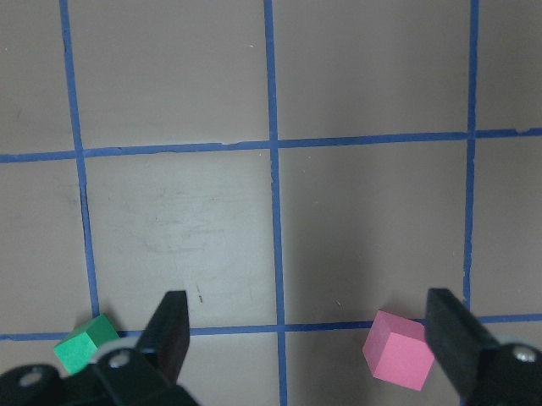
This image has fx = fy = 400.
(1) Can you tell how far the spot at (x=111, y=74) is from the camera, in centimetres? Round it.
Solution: 47 centimetres
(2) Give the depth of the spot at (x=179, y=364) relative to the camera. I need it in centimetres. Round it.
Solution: 13 centimetres
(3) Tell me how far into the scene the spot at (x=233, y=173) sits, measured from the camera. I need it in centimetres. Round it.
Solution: 48 centimetres
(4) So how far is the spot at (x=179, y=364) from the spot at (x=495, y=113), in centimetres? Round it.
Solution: 48 centimetres
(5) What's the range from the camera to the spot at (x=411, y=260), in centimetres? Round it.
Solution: 50 centimetres
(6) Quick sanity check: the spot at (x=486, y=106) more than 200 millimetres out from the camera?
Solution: yes
